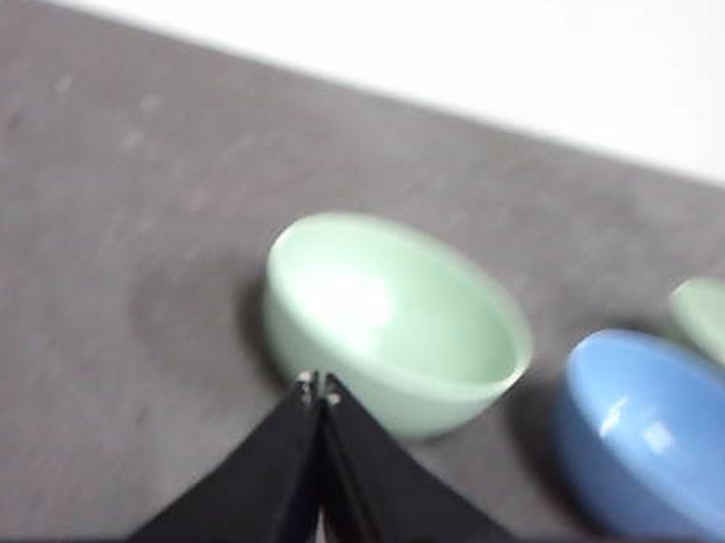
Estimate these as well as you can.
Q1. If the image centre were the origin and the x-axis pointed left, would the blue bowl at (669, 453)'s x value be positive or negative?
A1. negative

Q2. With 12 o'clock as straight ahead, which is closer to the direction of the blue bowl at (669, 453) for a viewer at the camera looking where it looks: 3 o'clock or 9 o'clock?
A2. 3 o'clock

